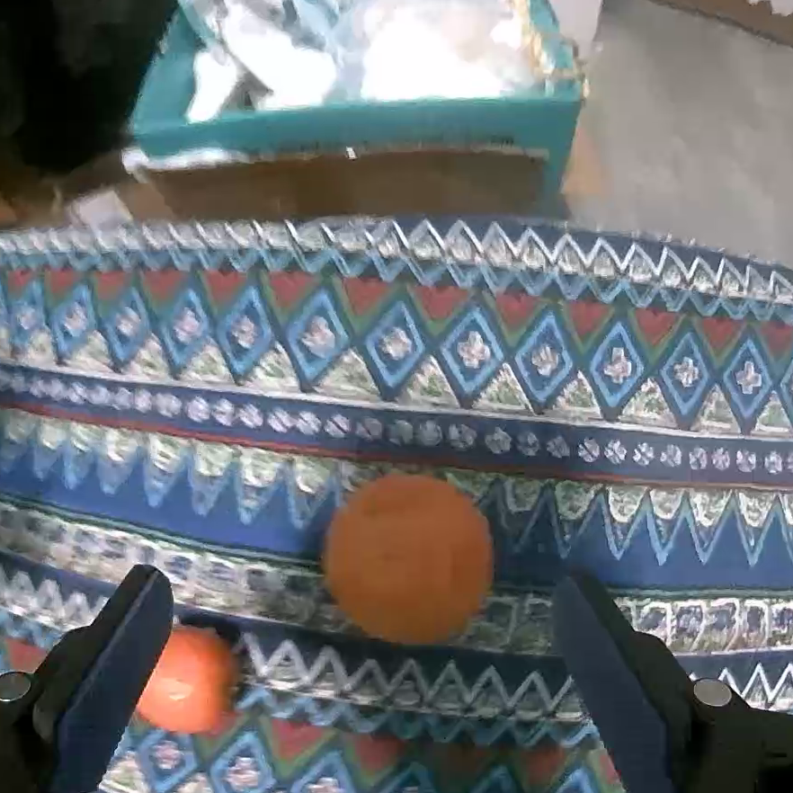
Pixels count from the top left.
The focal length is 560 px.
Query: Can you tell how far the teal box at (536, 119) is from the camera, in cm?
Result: approximately 35.2 centimetres
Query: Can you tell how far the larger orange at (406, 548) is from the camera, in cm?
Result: approximately 19.0 centimetres
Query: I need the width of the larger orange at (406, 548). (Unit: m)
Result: approximately 0.062 metres
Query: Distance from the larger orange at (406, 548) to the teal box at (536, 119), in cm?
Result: approximately 33.8 centimetres
